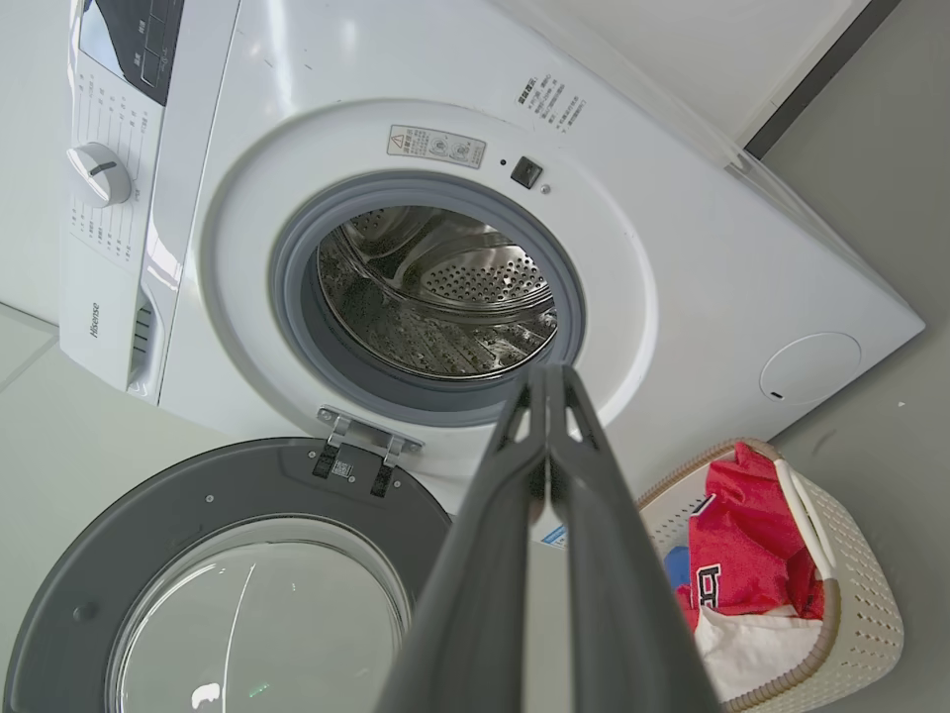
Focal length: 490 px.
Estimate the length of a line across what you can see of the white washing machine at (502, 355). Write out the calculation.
Actual size ≈ 96.5 cm
Edges: (69, 355), (886, 355)
Size in pixels = 886 - 69 = 817 px
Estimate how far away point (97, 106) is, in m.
0.398
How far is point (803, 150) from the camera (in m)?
0.886
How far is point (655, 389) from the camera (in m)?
0.576
